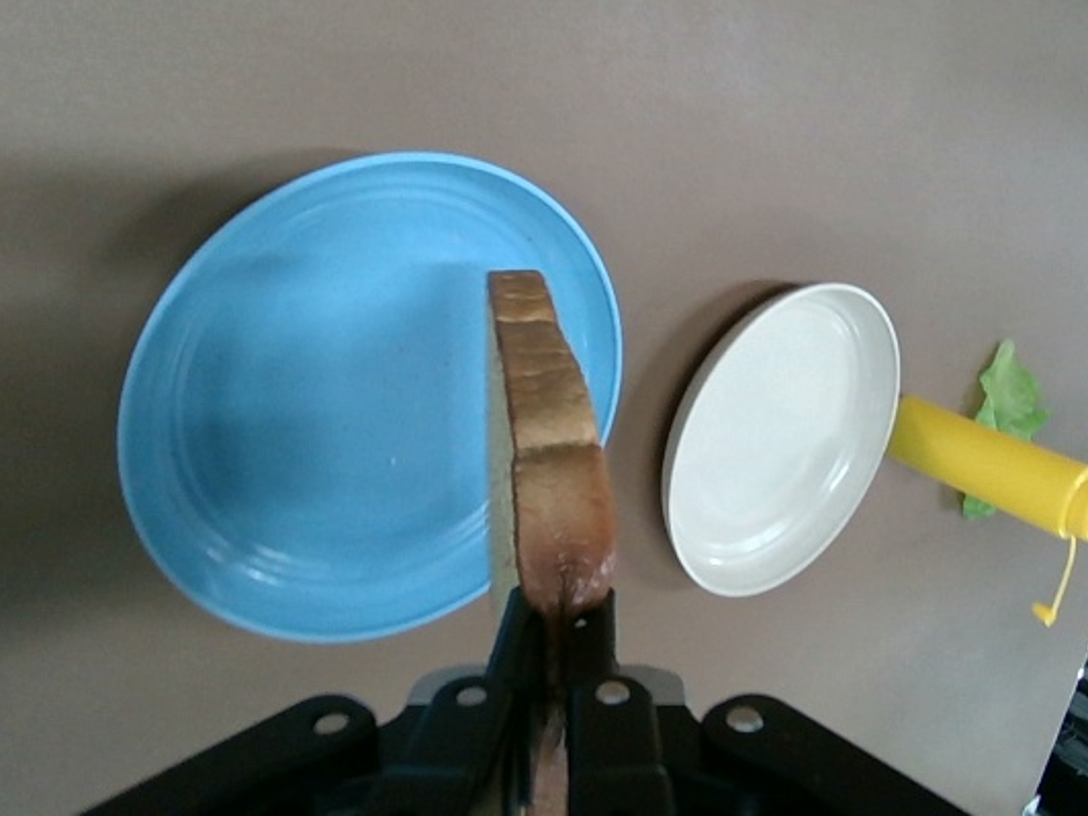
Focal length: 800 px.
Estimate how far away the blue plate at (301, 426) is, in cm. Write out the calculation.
Physical size ≈ 19.8 cm
Edge pixels: (200, 601), (525, 181)
Size in pixels = √((525 - 200)² + (601 - 181)²) = 531 px
Distance from the camera = focal length · physical size / size in pixels = 800 · 19.8 / 531 = 29.8 cm
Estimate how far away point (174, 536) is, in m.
0.277
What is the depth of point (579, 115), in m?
0.353
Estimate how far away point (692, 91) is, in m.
0.388
